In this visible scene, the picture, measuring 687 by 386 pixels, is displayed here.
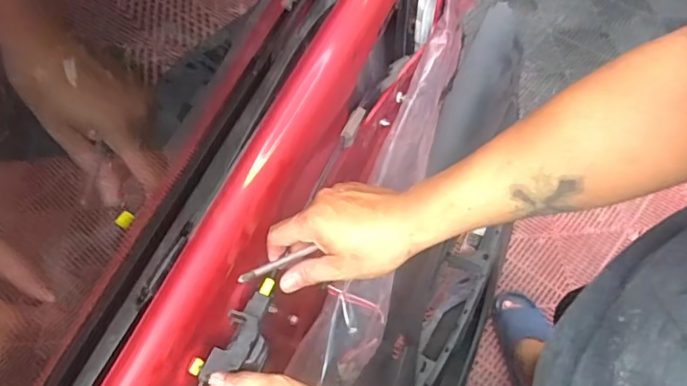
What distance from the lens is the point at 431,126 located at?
763 millimetres

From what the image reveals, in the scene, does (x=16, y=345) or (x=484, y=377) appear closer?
(x=16, y=345)

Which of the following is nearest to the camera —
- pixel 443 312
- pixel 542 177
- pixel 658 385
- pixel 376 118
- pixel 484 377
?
pixel 658 385

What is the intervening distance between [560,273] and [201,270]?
3.995 feet

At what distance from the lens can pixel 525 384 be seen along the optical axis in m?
1.247

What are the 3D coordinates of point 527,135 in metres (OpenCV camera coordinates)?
(0.137, -0.043, 0.394)

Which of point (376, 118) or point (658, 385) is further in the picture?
point (376, 118)

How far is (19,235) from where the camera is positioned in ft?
1.445

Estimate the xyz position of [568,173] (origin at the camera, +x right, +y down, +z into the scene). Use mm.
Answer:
(161, -14, 378)

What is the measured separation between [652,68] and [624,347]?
0.625ft

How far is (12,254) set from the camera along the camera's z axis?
0.437m

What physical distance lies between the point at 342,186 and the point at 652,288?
10.02 inches

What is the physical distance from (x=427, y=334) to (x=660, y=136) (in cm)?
78.7

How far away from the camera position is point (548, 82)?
1.828m

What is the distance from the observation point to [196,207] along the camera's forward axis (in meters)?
0.450

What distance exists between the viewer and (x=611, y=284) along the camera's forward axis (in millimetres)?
475

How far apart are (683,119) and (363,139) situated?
400mm

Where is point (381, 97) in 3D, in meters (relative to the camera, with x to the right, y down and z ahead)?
(0.050, -0.127, 0.693)

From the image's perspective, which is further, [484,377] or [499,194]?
[484,377]

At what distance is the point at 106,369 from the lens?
15.54 inches

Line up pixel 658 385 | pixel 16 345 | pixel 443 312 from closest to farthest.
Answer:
pixel 658 385 → pixel 16 345 → pixel 443 312

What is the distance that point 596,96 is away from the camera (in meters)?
0.364

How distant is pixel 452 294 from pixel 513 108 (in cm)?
42.2
